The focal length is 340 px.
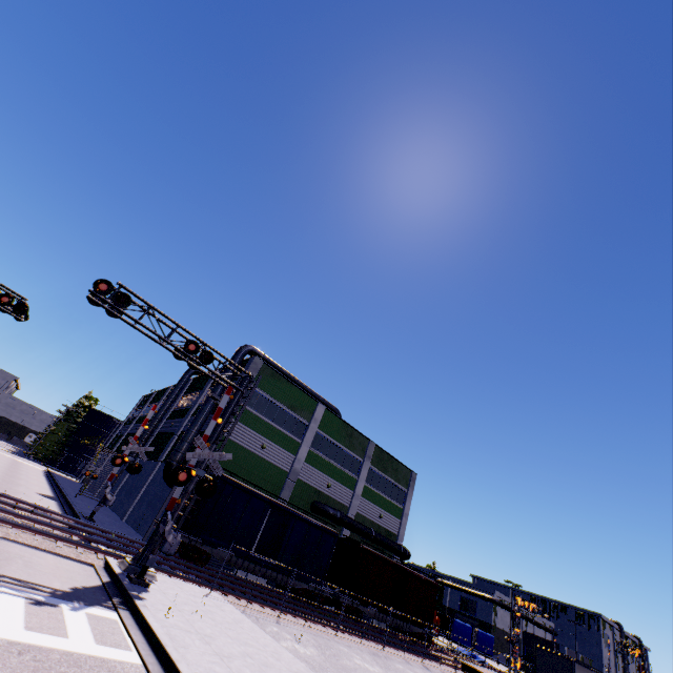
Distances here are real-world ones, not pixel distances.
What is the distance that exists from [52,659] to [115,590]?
5680 millimetres

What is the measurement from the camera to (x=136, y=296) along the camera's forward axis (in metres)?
14.5

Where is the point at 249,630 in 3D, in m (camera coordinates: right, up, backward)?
(-3.07, -10.39, -11.90)

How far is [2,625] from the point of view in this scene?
6.36m

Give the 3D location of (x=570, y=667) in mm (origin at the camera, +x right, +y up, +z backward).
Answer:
(16796, -23741, -24156)

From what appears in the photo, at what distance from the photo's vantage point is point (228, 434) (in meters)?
15.9

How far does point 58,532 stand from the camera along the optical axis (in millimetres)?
14094

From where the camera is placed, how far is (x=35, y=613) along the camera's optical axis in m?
7.30

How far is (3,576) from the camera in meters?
8.43

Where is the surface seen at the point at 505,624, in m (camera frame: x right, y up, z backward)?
(35.17, -59.93, -70.12)

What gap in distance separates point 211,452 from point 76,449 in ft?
235

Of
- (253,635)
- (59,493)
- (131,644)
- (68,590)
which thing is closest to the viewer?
(131,644)

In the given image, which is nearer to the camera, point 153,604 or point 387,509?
point 153,604

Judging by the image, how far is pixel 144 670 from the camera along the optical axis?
22.7ft

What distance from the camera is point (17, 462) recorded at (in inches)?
1713

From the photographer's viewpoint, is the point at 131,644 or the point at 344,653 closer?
the point at 131,644

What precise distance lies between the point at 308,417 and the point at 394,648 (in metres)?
17.4

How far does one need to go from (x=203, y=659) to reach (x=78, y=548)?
8487mm

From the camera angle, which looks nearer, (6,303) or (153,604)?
(153,604)

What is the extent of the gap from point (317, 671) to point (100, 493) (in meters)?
32.8

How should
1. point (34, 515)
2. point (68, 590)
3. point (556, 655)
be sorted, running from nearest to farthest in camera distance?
point (68, 590)
point (34, 515)
point (556, 655)

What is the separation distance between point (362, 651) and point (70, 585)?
15663 millimetres

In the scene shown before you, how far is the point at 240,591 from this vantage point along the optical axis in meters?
18.9
